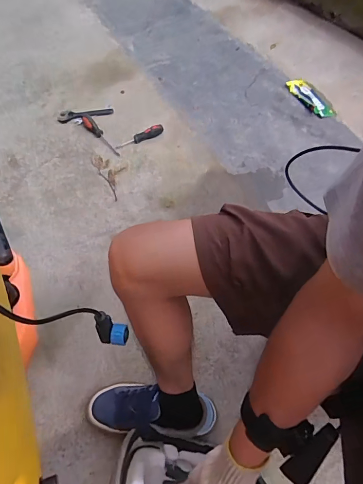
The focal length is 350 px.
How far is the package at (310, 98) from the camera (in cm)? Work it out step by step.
Edge pixels: (290, 80), (331, 117)
Actual size across the view: about 20.2 cm
Apparent size = sqrt((331 - 290)^2 + (117 - 80)^2) = 55 px
Distance = focal length * actual size / apparent size = 350 * 20.2 / 55 = 128.5 cm
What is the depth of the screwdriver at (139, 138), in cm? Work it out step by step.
Edge pixels: (116, 149), (162, 126)
Actual size across the view: about 18.1 cm
Apparent size = sqrt((162 - 116)^2 + (149 - 126)^2) = 51 px
Distance = focal length * actual size / apparent size = 350 * 18.1 / 51 = 124.2 cm
